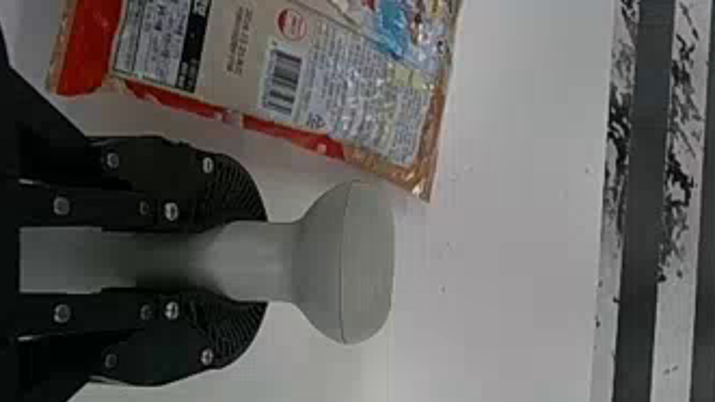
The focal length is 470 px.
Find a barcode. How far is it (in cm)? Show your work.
Position in the image: (281, 89)
Edge pixels: (278, 112), (287, 54)
Size in the image = √((287 - 278)² + (112 - 54)²) = 59 px
Actual size ≈ 3.1 cm
Distance from the camera = focal length · actual size / size in the image = 470 · 3.1 / 59 = 24.7 cm
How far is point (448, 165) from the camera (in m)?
0.38
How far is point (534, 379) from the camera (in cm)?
44.3
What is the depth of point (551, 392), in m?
0.46
